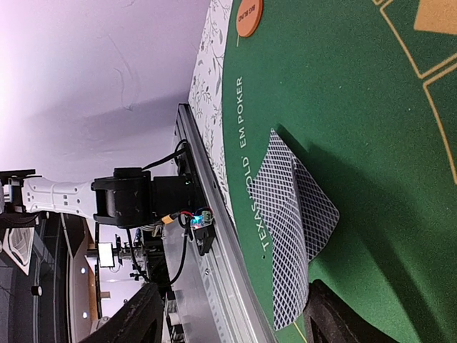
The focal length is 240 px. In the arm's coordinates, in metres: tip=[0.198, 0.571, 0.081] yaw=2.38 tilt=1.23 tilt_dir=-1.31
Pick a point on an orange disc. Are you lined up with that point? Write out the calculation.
Orange disc: at (250, 11)
Where the gripper would land if lowered straight down: (287, 282)
Gap right in the picture ≈ -0.073 m
Gap up in the picture ≈ 0.210 m
Picture right, in the arm's axes = (cos(yaw), sin(yaw)) = (cos(2.38), sin(2.38)) = (-0.724, 0.690)
Picture up, in the arm's axes = (-sin(yaw), cos(yaw)) = (-0.690, -0.724)
Move = gap right * picture right + gap up * picture up = -0.073 * (-0.724, 0.690) + 0.210 * (-0.690, -0.724) = (-0.092, -0.202) m
Goal = tip + move = (0.198, 0.571) + (-0.092, -0.202) = (0.106, 0.369) m
Distance to move = sqrt((-0.092)^2 + (-0.202)^2) = 0.222 m
Lined up (within 0.02 m)? 0.222 >= 0.02, so no
